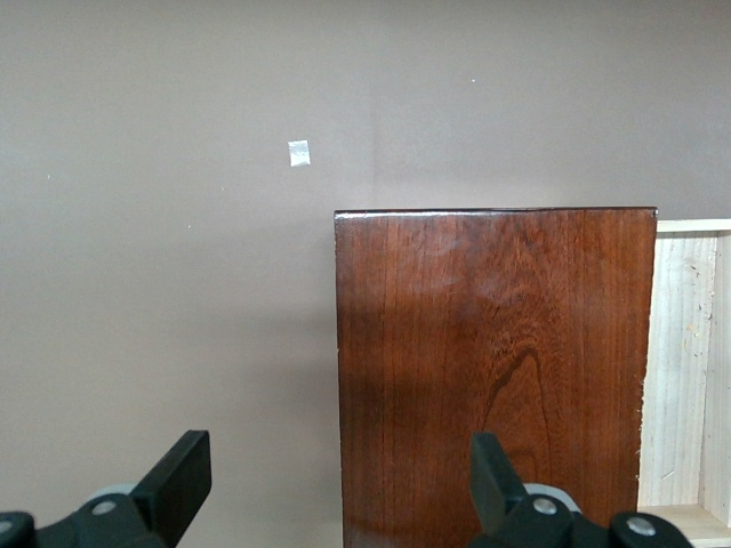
> Give the depth of the point at (394, 407) relative to the camera.
(a) 14.5 in (b) 20.8 in
a
> Estimate depth: the point at (359, 484).
(a) 14.9 in (b) 7.4 in
a
> From this vantage point, how far off is the point at (382, 86)?
(a) 21.2 in (b) 7.5 in (c) 35.6 in (d) 12.6 in
a
> Is the gap between the camera and the point at (348, 131) smaller than 13 in?
(a) No (b) Yes
a
> Check: the point at (705, 80) nearer than 30 in to camera?
(a) No (b) Yes
b
